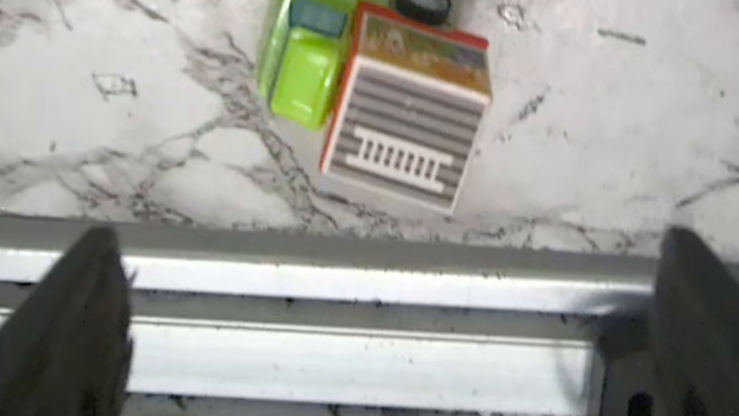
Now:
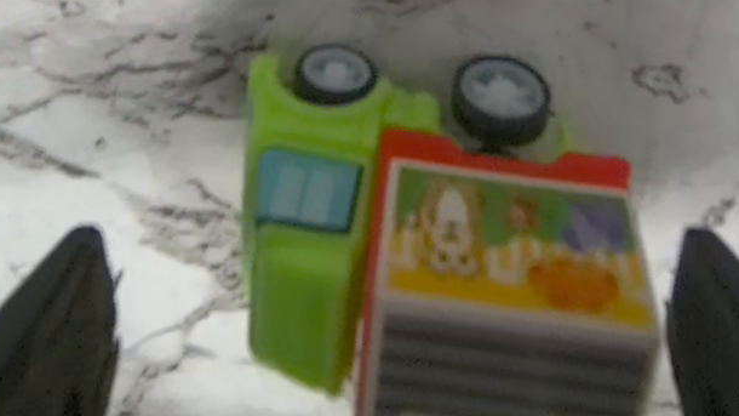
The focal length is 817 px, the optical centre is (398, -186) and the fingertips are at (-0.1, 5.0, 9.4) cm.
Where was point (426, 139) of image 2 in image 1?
[382, 9]
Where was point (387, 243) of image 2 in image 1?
[361, 44]
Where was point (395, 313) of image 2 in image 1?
[363, 68]
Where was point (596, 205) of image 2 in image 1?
[469, 52]
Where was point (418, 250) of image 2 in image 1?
[377, 45]
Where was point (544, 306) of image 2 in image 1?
[438, 78]
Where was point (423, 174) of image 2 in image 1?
[380, 21]
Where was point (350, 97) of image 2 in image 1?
out of view
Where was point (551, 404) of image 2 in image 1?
[433, 131]
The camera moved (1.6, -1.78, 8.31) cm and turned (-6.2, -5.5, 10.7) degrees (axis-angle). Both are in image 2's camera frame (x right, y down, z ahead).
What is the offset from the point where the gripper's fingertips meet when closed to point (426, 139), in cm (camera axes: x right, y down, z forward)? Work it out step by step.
Match in image 1: (382, 9)
Lens distortion: small
With the camera's turn undone = (382, 9) rotated by (6.2, 5.5, -10.7) degrees = (488, -89)
Parallax in y = -89 - 139 = -228 px
Pixels from centre = -89 - (-186) = 97 px
Depth = (focal length * move down - pixels from centre * move ahead) / parallax = (817 * (-1.78) - 97 * 8.31) / (-228) = (-1454.26 - 806.07) / (-228) = -2260.33 / (-228) = 9.9 cm
Right of the camera ~ 0.3 cm
Down from the camera ~ 3.7 cm
Offset = (right, down, depth) - fingertips = (0.3, 3.7, 9.9) - (-0.1, 5.0, 9.4) = (0.4, -1.3, 0.5) cm
If I closed now, would that point be between the fingertips? maybe
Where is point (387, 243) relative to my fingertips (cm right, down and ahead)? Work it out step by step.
Match in image 1: (361, 44)
Lens distortion: small
With the camera's turn undone = (361, 44) rotated by (6.2, 5.5, -10.7) degrees = (473, -52)
Parallax in y = -52 - 243 = -295 px
Pixels from centre = -52 - (-186) = 134 px
Depth = (focal length * move down - pixels from centre * move ahead) / parallax = (817 * (-1.78) - 134 * 8.31) / (-295) = (-1454.26 - 1113.54) / (-295) = -2567.8 / (-295) = 8.7 cm
Right of the camera ~ -0.1 cm
Down from the camera ~ 4.3 cm
Offset = (right, down, depth) - fingertips = (-0.1, 4.3, 8.7) - (-0.1, 5.0, 9.4) = (0.0, -0.7, -0.7) cm
If I closed now, would that point be between the fingertips? maybe
